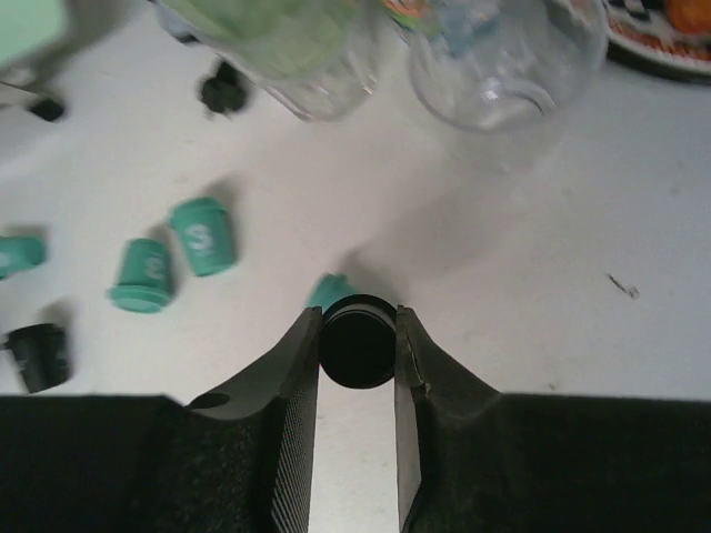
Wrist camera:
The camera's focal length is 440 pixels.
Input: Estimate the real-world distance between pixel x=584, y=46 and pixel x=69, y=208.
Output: 36.2cm
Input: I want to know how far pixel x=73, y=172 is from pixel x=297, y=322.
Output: 31.6cm
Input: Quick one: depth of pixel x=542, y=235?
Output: 22.4cm
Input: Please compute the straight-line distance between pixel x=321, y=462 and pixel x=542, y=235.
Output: 17.1cm
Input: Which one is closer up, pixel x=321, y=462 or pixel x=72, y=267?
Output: pixel x=321, y=462
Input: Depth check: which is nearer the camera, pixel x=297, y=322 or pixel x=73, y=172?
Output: pixel x=297, y=322
